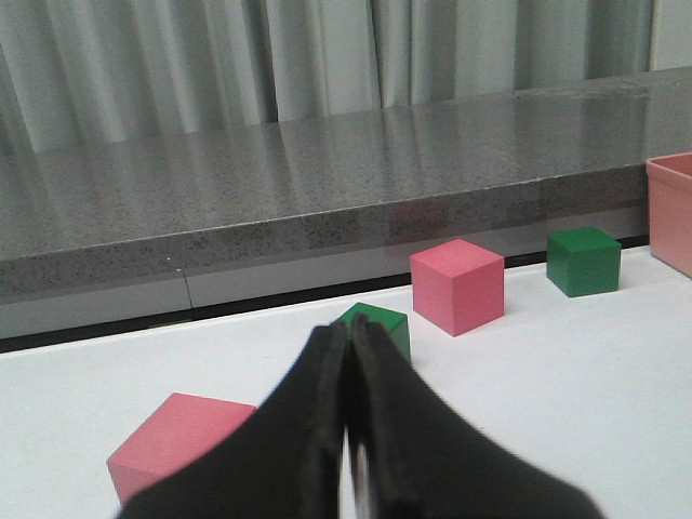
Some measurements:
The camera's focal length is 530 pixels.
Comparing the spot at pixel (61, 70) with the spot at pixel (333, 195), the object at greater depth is the spot at pixel (61, 70).
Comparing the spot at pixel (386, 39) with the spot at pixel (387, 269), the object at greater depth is the spot at pixel (386, 39).
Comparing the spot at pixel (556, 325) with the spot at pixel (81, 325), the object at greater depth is the spot at pixel (81, 325).
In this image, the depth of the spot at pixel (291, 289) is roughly 0.56 m.
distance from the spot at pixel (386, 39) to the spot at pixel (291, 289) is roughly 0.70 m
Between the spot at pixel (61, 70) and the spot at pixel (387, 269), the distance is 0.85 m.
